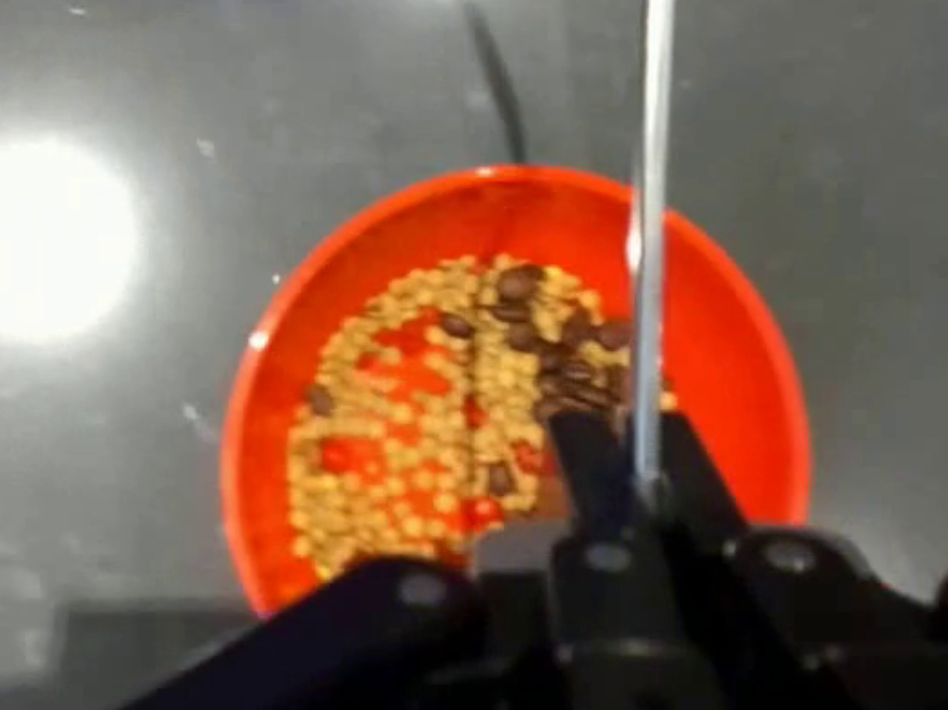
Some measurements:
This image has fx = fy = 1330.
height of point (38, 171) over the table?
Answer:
Its height is 0 millimeters.
